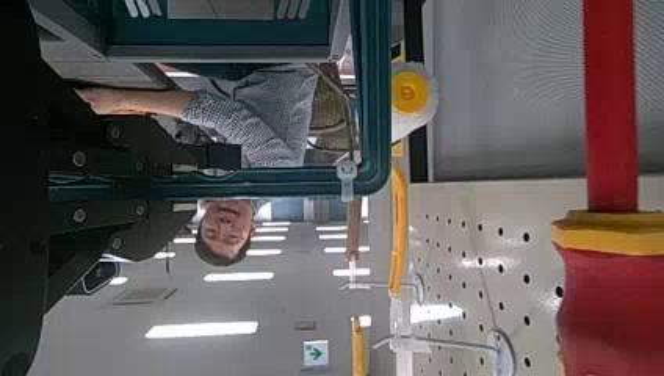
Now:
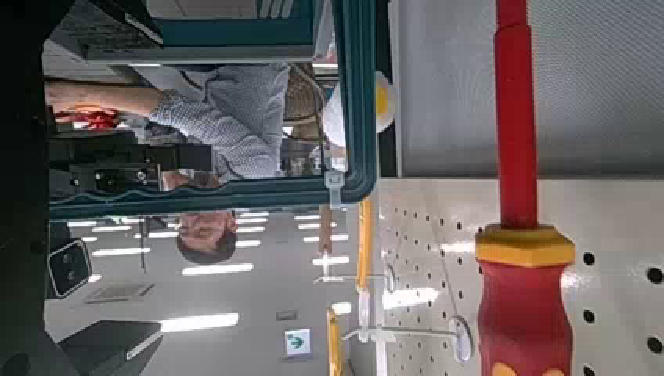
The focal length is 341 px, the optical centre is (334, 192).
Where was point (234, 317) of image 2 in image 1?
[253, 325]
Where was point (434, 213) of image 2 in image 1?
[471, 219]
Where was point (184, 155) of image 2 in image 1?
[212, 154]
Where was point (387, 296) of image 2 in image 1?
[416, 307]
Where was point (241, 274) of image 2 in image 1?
[262, 282]
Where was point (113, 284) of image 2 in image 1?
[139, 286]
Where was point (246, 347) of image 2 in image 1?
[264, 355]
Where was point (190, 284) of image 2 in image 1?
[211, 290]
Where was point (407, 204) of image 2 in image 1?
[440, 210]
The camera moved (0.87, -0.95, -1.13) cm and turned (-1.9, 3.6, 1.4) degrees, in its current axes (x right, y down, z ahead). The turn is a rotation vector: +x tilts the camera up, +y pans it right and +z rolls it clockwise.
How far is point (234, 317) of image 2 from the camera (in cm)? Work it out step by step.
In image 1: (253, 325)
Lens distortion: small
With the camera's turn undone = (253, 325) rotated by (1.9, -3.6, -1.4) degrees = (234, 316)
Disparity in y = 316 − 317 = -1 px, too small to triangulate
Depth ≈ 332.7 cm
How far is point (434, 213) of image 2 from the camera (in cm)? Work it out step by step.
In image 1: (471, 219)
Lens distortion: small
With the camera's turn undone = (471, 219) rotated by (1.9, -3.6, -1.4) degrees = (447, 204)
Disparity in x = 447 − 434 = 13 px
Pixels from centre = 447 − 334 = 113 px
Depth = (focal length × move right − pixels from centre × move ahead) ÷ disparity = (341 × 0.87 − 113 × (-1.13)) ÷ 13 = (296.67 − (-127.69)) ÷ 13 = 424.36 ÷ 13 = 32.6 cm
